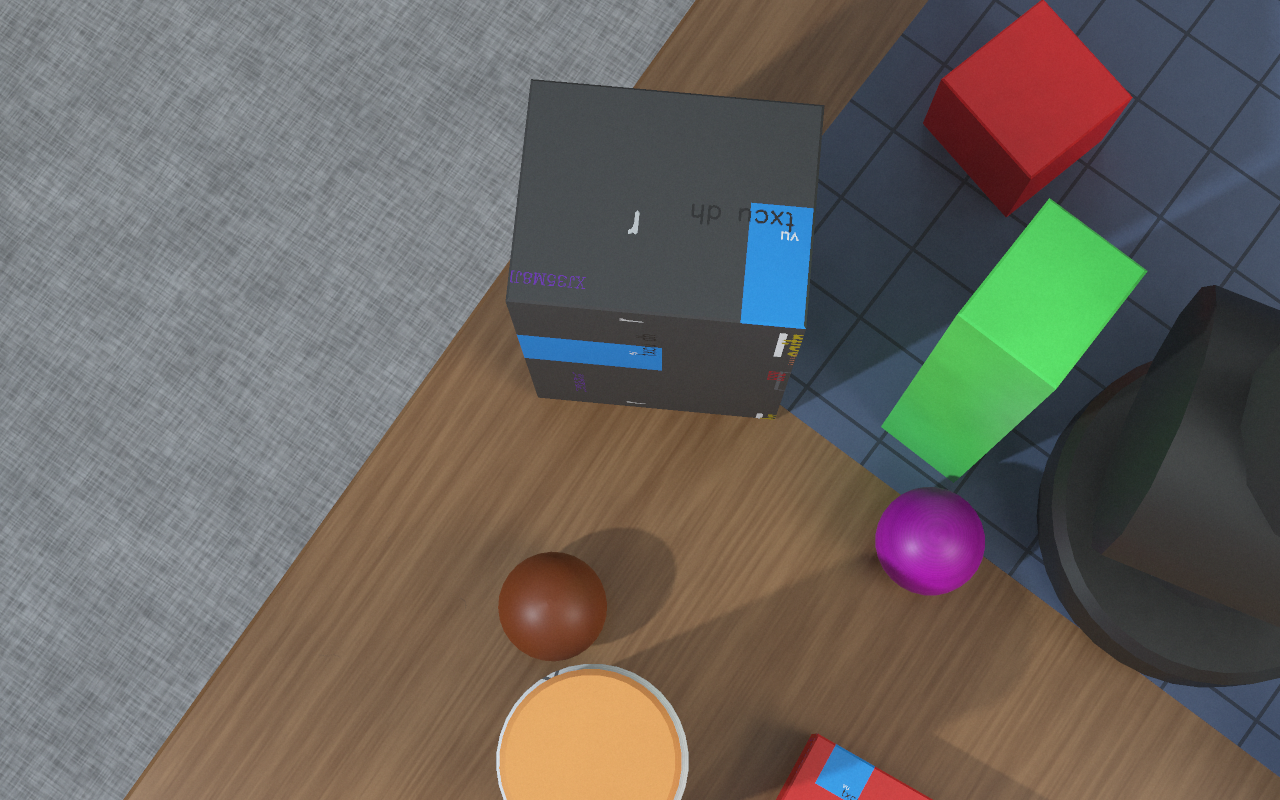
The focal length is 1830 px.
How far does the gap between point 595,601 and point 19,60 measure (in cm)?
113.4

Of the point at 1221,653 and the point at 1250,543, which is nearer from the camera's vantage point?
the point at 1250,543

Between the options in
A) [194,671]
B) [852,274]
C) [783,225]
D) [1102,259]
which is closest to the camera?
[1102,259]

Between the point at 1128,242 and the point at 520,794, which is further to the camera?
the point at 1128,242

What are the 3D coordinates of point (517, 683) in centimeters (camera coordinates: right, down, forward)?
(-4.6, 10.6, 68.6)

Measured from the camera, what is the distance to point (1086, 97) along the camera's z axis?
675 mm

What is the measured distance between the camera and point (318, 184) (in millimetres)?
1572

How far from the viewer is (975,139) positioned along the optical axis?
2.261ft

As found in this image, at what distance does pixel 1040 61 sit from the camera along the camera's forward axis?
678 mm

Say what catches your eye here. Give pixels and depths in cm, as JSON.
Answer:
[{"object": "box", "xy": [663, 246], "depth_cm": 55.8}, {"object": "ball", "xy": [930, 541], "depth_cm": 65.5}]

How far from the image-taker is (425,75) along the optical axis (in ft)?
5.216

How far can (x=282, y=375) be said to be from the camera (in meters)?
1.541

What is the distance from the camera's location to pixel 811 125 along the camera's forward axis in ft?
1.852

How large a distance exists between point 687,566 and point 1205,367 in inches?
8.88

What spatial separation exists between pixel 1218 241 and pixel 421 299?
3.057 feet

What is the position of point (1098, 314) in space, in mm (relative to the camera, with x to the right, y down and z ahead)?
(130, -24, 522)

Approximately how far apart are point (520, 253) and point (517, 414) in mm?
157

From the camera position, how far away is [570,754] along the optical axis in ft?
1.844
